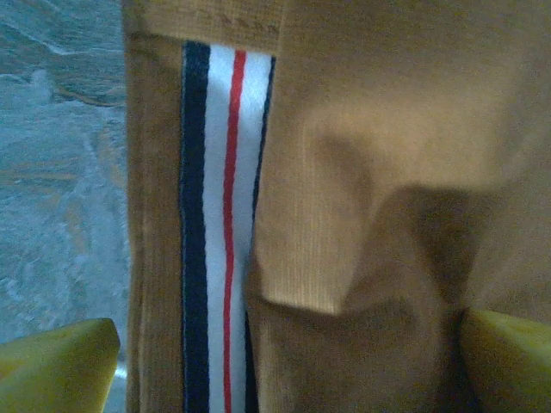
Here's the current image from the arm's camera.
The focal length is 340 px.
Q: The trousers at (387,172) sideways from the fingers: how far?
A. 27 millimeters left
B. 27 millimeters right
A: B
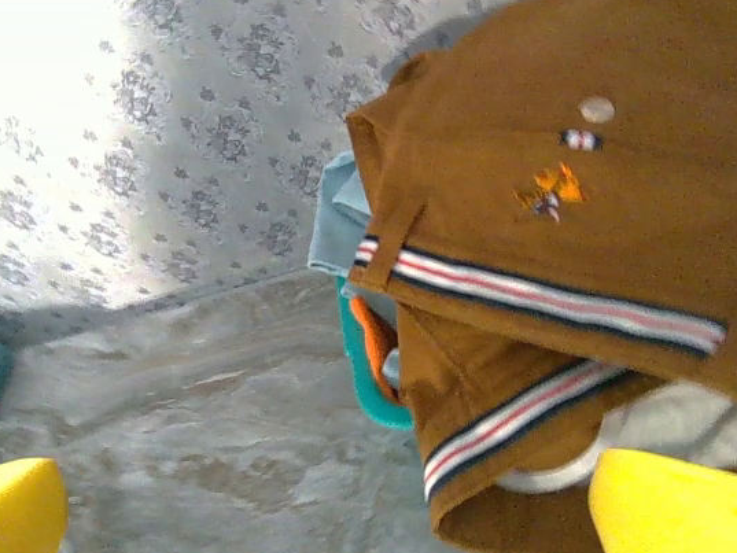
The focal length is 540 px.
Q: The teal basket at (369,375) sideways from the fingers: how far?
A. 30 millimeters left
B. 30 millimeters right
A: B
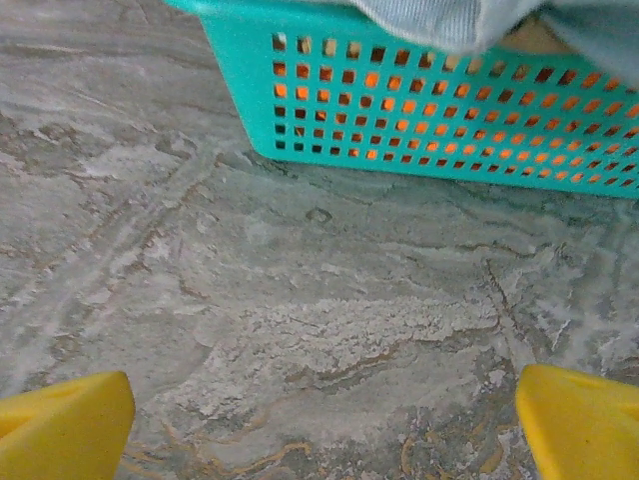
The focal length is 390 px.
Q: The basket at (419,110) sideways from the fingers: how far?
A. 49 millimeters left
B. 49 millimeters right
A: B
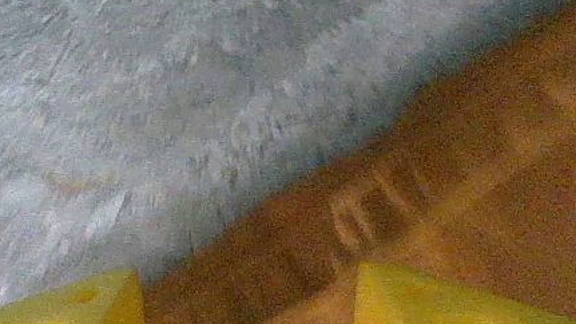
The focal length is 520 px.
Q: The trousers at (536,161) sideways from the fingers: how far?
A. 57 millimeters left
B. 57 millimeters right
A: B
